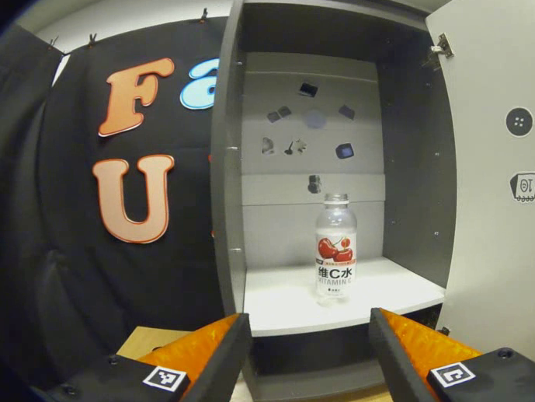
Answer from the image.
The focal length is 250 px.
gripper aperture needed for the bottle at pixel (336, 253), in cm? 6.4 centimeters or so.
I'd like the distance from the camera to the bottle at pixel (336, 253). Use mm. Its depth is about 370 millimeters.
